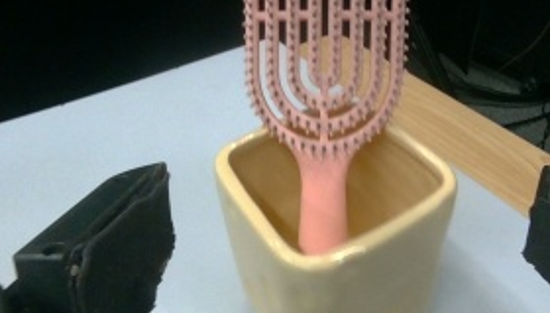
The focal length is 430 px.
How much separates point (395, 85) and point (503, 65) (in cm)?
146.8

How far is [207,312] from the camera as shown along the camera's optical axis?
0.254 metres

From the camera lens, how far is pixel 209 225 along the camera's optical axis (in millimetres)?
306

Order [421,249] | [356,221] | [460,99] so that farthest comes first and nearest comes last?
1. [460,99]
2. [356,221]
3. [421,249]

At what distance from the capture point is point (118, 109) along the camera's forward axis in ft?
1.422

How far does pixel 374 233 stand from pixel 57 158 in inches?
12.74

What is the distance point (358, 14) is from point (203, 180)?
0.666 ft

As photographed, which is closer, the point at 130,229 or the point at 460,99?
the point at 130,229

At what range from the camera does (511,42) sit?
1362mm

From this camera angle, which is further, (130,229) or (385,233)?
(385,233)

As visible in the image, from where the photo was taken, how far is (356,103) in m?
0.184

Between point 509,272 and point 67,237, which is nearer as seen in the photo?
point 67,237

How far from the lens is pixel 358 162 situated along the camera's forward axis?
8.52 inches

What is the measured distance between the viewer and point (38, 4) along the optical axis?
22.46 inches

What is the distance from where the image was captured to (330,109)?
184 millimetres

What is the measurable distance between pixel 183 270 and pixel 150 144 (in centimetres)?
14.6

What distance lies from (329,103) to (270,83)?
0.088 feet

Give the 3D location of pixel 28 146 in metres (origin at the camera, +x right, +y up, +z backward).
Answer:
(-0.220, 0.009, -0.399)

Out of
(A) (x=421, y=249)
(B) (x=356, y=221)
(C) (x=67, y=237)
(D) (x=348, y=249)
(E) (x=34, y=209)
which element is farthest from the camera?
(E) (x=34, y=209)

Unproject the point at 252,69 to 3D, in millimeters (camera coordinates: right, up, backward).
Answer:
(-9, 37, -185)

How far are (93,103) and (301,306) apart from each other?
366 mm

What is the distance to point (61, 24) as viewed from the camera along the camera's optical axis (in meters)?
0.593

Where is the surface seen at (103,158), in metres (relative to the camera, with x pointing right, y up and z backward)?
(-0.146, -0.002, -0.375)
